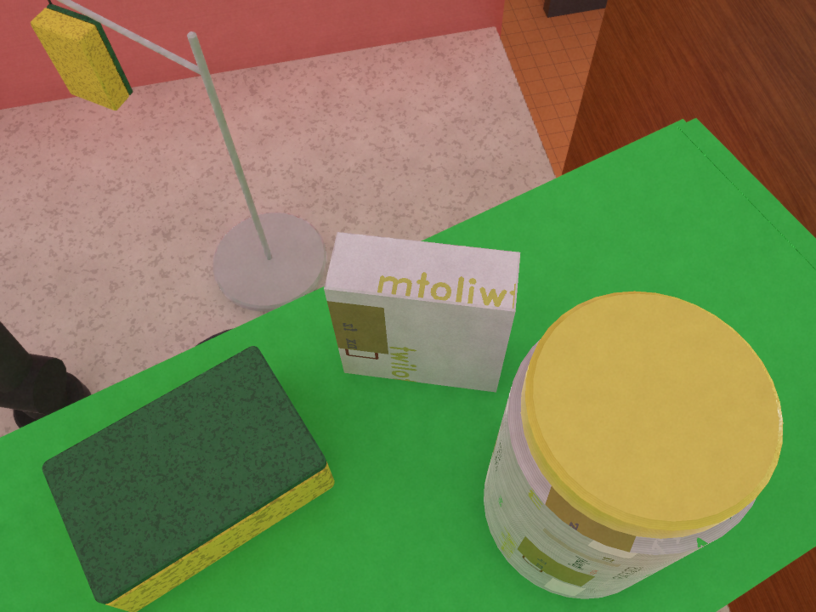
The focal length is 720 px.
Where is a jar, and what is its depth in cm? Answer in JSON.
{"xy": [628, 444], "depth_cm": 20.2}
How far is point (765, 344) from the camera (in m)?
0.36
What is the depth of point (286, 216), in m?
0.99
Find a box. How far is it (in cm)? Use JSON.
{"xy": [422, 309], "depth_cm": 28.4}
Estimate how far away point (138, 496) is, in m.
0.29
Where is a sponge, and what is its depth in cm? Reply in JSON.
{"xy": [185, 480], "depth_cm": 29.3}
